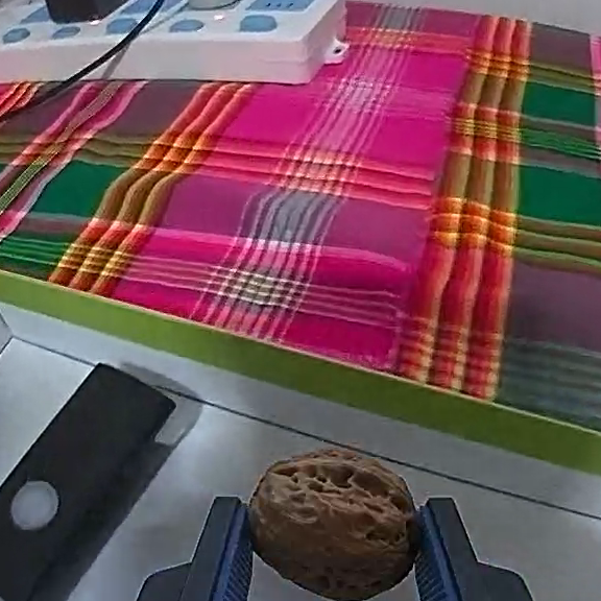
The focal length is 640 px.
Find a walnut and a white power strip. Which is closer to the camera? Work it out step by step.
Walnut: at (328, 514), depth ≈ 10.5 cm
White power strip: at (275, 34), depth ≈ 27.9 cm
Compare the depths: 10.5 < 27.9
Closer: walnut
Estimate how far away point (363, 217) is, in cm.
22.6
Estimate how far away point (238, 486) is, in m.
0.160
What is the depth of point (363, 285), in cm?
20.4
